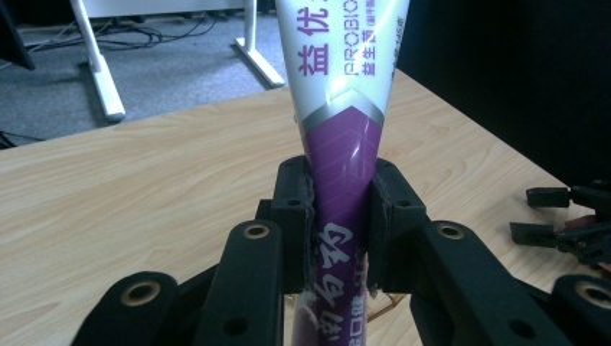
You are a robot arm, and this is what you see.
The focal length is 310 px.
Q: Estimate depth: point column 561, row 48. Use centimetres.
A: 101.0 centimetres
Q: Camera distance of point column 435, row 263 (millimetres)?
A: 65 millimetres
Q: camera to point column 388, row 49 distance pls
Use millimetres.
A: 83 millimetres
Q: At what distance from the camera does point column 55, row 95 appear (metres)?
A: 1.288 metres
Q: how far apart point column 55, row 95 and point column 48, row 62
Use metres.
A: 0.275 metres
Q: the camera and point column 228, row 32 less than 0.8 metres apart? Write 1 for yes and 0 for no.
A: 0
